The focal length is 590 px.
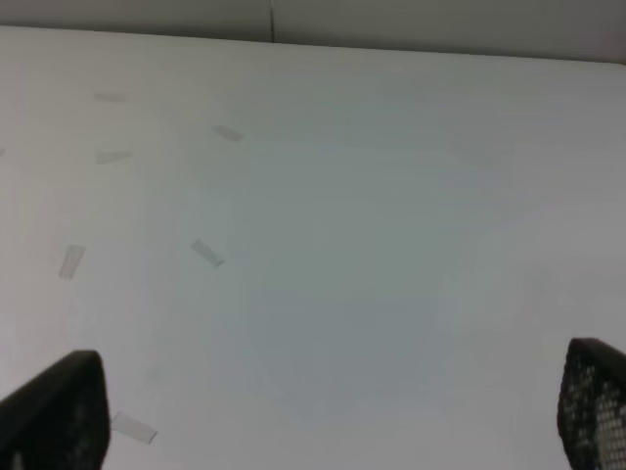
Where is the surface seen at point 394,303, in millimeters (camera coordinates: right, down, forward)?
(63, 48, 438)

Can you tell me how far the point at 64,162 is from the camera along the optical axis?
526 millimetres

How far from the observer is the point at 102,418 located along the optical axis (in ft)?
0.381

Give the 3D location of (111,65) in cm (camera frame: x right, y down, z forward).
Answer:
(-21.1, -18.3, 62.9)

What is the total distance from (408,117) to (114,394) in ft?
1.225

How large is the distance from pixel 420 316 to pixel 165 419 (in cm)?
18.9

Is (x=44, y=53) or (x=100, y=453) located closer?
(x=100, y=453)

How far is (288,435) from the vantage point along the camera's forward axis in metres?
0.372

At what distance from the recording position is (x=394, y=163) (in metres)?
0.540

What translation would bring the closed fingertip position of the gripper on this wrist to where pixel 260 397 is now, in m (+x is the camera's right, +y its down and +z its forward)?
(-0.037, 0.073, 0.266)

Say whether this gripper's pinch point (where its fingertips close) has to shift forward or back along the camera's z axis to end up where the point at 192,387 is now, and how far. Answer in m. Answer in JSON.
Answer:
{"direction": "forward", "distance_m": 0.265}

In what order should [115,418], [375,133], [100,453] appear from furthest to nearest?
[375,133] → [115,418] → [100,453]

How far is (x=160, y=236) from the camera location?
0.471m

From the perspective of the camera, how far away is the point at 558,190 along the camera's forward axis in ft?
1.708

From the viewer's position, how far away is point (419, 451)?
0.367 meters

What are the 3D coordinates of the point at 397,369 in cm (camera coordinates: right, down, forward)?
(5.9, 8.9, 40.3)

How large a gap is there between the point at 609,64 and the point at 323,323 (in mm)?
471

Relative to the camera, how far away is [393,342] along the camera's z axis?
1.367 feet

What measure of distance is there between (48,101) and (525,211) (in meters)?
0.461

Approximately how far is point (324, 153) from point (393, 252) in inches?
5.09

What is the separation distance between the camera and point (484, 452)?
1.205 feet

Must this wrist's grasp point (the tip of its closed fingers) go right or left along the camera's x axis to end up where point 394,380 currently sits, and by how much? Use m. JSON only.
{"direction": "right", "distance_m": 0.052}

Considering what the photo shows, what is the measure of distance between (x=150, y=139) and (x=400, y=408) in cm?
33.4

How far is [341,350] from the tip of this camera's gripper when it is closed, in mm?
296

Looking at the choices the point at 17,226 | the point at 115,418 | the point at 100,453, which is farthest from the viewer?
the point at 17,226

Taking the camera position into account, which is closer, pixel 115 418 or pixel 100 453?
pixel 100 453

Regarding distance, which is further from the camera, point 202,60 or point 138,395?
point 202,60
